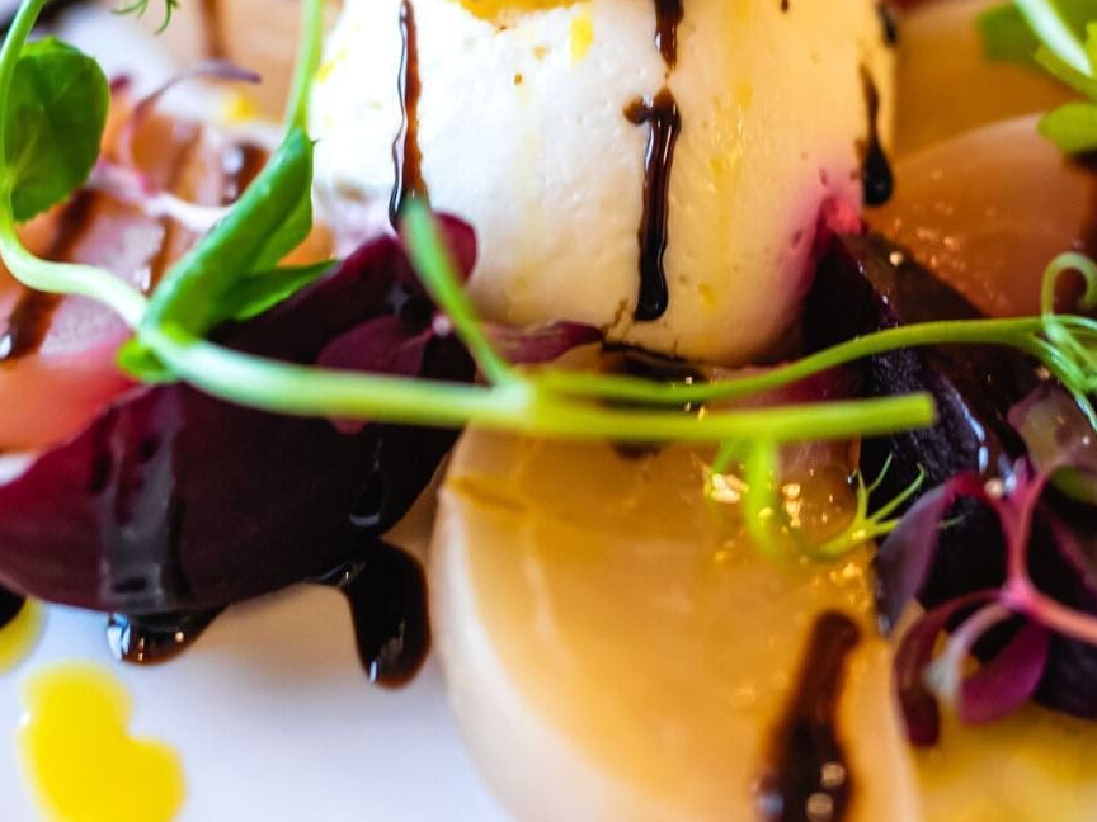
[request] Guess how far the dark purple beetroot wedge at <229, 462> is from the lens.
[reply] 16.9 cm
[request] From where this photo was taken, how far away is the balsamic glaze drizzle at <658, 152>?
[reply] 18.1 cm
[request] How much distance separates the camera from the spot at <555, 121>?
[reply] 18.1 cm
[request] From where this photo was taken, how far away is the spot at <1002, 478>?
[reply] 16.9 cm
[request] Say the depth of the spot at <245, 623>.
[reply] 18.2 cm
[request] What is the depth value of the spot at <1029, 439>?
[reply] 17.2 cm
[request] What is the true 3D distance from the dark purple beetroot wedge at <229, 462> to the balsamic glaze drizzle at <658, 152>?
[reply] 4.3 cm
